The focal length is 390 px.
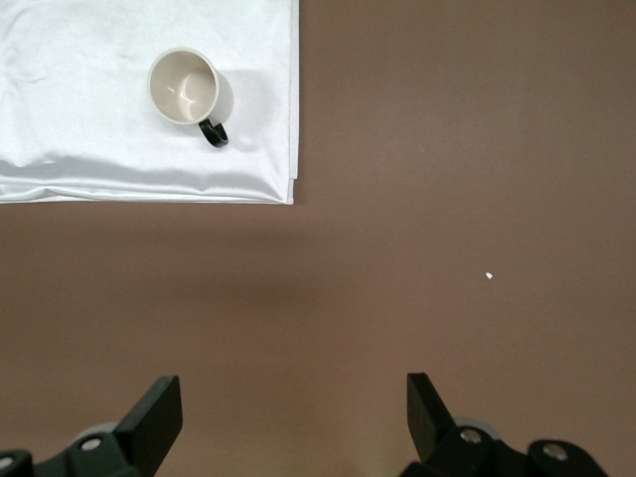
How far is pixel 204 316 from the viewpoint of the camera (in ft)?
2.038

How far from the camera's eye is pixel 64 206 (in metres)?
0.607

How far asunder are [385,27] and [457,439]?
0.567 meters

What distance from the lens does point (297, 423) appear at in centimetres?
63.8

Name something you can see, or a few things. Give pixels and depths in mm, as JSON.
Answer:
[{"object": "white mug", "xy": [186, 86], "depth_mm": 570}]

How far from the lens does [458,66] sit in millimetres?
543

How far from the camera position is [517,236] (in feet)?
1.881

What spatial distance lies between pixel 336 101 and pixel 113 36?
34.5 centimetres

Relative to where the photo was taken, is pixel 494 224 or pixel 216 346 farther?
pixel 216 346

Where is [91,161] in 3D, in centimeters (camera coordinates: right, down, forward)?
(-35.1, -12.1, 58.6)

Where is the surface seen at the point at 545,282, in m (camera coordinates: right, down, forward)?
(0.342, 0.065, 0.581)

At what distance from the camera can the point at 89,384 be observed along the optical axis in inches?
25.64

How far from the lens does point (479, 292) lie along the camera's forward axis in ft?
1.933

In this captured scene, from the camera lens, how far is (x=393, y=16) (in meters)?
0.539

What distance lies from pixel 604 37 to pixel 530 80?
10.9cm

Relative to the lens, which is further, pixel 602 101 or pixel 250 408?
pixel 250 408

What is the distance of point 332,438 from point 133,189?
20.24 inches
